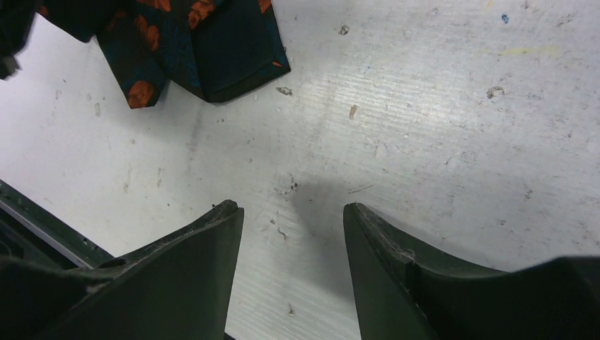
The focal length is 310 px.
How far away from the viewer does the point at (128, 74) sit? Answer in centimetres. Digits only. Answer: 21.3
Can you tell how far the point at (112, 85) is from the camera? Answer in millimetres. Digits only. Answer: 242
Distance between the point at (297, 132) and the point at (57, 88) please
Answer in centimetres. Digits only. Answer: 24.8
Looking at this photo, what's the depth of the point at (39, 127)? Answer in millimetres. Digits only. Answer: 291
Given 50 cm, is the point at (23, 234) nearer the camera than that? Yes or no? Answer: yes
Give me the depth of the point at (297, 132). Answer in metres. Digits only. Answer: 0.172
